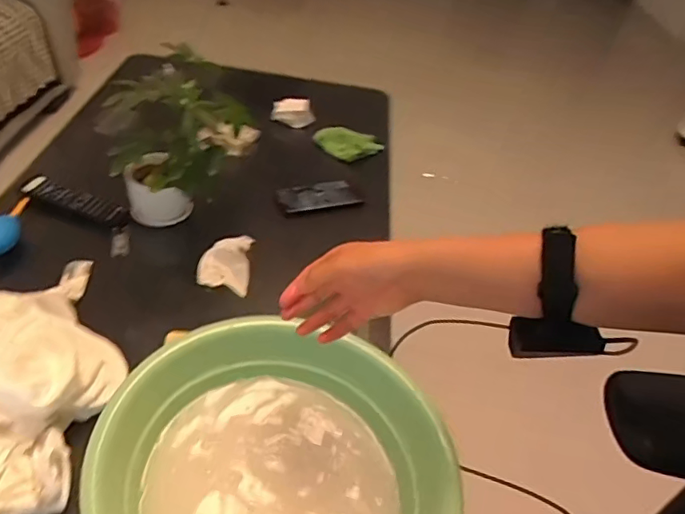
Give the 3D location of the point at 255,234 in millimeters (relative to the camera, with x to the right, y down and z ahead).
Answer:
(-161, -41, 1008)

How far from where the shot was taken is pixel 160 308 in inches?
31.51

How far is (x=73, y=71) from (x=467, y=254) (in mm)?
2229

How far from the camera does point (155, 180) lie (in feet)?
2.92

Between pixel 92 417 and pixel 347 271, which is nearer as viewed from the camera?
pixel 347 271

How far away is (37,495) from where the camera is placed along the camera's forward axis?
547 millimetres

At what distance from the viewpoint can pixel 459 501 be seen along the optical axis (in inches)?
21.40

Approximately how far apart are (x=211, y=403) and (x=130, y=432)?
99mm

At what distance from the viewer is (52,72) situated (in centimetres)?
168.8

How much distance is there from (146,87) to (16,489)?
56.0 cm

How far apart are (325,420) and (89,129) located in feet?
2.59

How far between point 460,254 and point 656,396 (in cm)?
22.1

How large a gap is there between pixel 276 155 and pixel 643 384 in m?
0.87

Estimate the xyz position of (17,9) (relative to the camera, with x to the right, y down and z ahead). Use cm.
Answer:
(-94.2, -71.7, 153.8)

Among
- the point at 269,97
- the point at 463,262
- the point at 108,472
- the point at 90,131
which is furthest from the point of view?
the point at 269,97

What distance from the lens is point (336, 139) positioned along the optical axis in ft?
3.93

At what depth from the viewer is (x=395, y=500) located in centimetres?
59.4

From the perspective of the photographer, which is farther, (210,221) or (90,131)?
(90,131)

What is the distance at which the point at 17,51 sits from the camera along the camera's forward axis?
5.104ft

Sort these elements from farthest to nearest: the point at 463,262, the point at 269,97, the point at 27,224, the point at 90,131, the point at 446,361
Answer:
the point at 269,97, the point at 90,131, the point at 27,224, the point at 446,361, the point at 463,262

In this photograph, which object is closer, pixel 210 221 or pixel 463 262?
pixel 463 262

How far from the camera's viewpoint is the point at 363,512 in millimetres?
582

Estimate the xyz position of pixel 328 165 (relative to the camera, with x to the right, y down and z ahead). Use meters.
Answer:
(-0.032, -0.198, 1.198)
